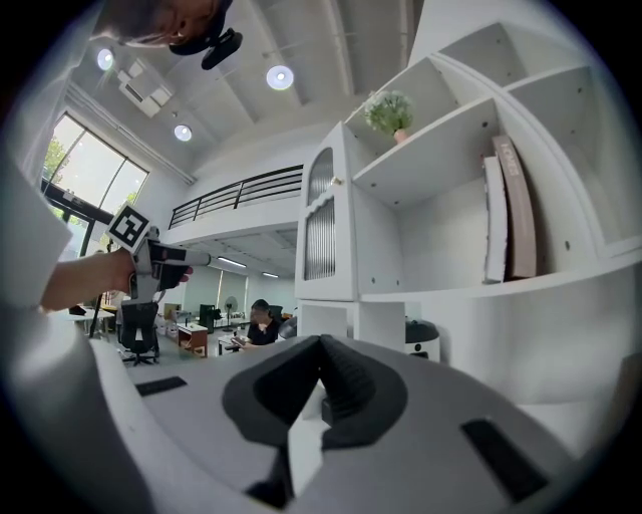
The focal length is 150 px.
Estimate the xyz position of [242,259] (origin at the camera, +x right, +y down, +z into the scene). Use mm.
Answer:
(-2634, 16, 4655)

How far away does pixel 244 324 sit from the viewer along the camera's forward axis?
552.2 centimetres

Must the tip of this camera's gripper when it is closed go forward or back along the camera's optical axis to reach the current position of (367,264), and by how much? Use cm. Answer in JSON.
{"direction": "forward", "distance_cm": 24.8}

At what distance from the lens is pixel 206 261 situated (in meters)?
0.239

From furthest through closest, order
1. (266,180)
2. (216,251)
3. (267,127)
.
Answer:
1. (216,251)
2. (267,127)
3. (266,180)

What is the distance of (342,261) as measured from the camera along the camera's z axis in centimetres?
35.1

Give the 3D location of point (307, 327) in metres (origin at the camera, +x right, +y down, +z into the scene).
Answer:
(-0.052, 0.246, 0.511)

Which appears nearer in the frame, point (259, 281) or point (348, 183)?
point (348, 183)

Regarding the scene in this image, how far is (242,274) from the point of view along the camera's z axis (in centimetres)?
600.4

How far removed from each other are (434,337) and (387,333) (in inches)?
35.31

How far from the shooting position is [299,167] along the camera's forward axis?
8.682 ft

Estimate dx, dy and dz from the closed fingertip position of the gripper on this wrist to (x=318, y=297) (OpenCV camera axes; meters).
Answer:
(-0.003, 0.055, 0.306)

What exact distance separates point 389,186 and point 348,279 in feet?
0.980

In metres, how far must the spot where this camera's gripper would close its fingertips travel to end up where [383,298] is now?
0.206

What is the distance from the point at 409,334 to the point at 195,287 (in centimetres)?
633.2

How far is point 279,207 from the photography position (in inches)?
92.18

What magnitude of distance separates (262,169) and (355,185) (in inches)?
132.81

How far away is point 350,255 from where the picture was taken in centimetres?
33.2

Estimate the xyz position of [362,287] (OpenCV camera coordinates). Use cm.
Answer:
(9.2, 6.5, 33.1)

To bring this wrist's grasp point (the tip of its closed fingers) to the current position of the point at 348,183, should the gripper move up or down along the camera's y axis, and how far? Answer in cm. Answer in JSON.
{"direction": "up", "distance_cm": 26.0}

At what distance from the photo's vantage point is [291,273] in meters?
6.308

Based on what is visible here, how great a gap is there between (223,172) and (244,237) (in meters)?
1.988

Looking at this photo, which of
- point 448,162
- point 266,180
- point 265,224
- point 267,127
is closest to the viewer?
point 448,162

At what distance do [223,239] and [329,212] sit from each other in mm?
3704

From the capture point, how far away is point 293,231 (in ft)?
10.039

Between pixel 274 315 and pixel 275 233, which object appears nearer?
pixel 274 315

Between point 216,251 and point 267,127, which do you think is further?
point 216,251
